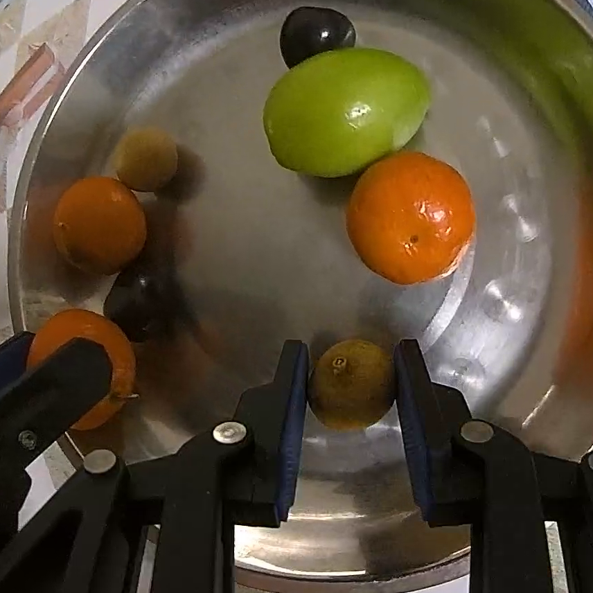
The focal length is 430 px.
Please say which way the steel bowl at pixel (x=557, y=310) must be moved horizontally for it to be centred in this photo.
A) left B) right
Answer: A)
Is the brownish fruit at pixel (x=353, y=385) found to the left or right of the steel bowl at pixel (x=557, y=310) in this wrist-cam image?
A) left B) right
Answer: A)
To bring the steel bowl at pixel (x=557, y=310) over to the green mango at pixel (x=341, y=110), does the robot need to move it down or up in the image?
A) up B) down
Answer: A)
